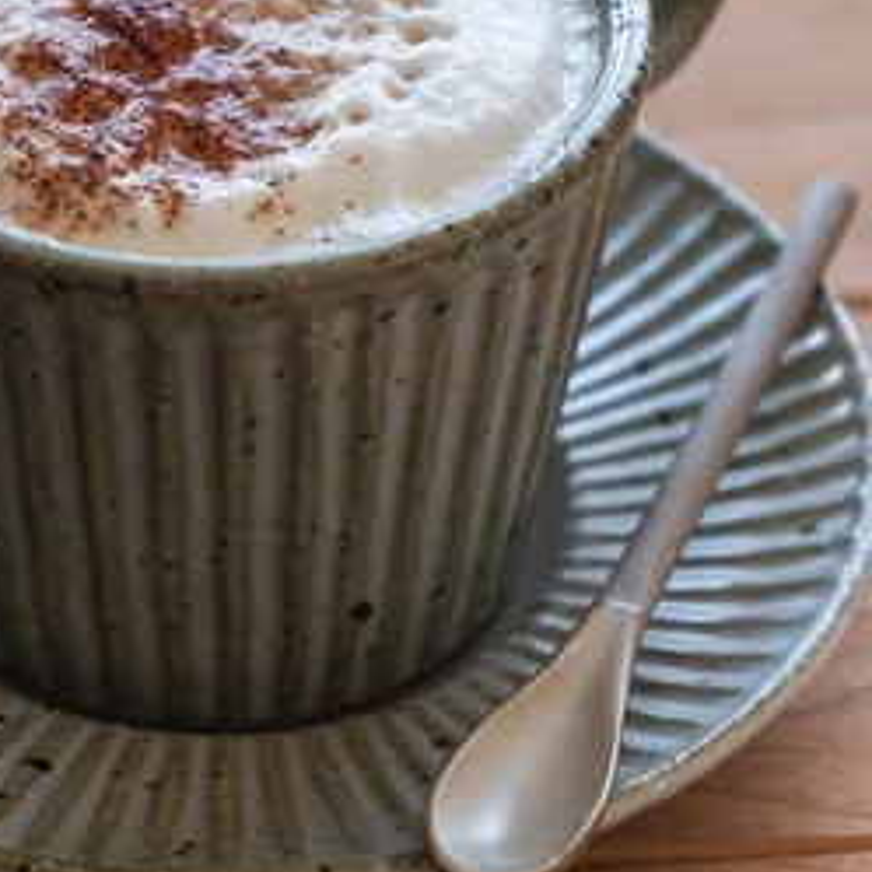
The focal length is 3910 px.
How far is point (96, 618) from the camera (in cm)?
39.1
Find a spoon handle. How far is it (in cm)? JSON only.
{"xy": [730, 400], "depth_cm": 42.0}
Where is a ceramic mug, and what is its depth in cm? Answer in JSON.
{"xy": [267, 372], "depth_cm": 36.8}
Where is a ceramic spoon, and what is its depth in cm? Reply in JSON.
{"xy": [586, 684], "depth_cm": 38.5}
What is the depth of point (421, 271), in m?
0.366
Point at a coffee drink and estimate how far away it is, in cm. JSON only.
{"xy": [222, 47], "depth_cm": 39.5}
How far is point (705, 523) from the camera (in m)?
0.415
